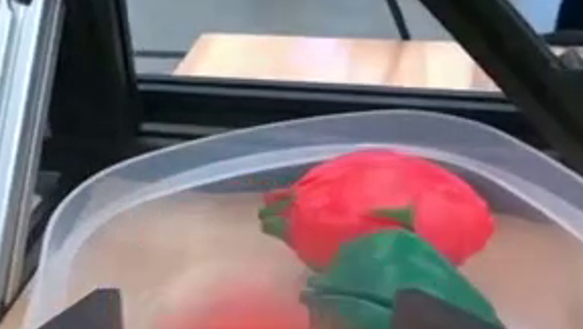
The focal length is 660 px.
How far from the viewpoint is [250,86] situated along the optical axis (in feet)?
1.11

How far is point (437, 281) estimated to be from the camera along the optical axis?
17.6 centimetres

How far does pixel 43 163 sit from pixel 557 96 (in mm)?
216

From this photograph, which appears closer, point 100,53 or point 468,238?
point 468,238

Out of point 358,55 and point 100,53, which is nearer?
point 100,53

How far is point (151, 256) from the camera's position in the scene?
25.9cm

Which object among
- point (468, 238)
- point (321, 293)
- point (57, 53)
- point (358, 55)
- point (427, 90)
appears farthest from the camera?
point (358, 55)

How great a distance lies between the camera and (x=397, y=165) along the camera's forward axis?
0.729 ft

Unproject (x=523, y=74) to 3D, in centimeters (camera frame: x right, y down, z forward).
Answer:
(8.4, -3.3, 25.8)

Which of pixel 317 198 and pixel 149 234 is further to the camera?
pixel 149 234

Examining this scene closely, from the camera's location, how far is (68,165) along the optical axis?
0.974 ft

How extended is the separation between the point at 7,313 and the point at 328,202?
0.12m

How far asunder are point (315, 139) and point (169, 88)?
0.12 metres

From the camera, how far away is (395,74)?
1.321 feet

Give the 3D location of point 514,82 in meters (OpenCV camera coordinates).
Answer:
(0.082, -0.030, 0.260)

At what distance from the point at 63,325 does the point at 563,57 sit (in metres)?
0.23

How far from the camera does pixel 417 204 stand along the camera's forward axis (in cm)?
21.0

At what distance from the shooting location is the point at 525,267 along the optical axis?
0.26 m

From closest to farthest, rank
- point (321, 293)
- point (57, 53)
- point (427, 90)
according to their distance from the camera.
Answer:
1. point (321, 293)
2. point (57, 53)
3. point (427, 90)

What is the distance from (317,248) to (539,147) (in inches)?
5.24

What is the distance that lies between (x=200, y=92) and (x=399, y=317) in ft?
0.79

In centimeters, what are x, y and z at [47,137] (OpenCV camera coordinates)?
(-11.2, -1.3, 29.1)

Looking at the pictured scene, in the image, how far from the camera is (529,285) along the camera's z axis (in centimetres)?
25.1
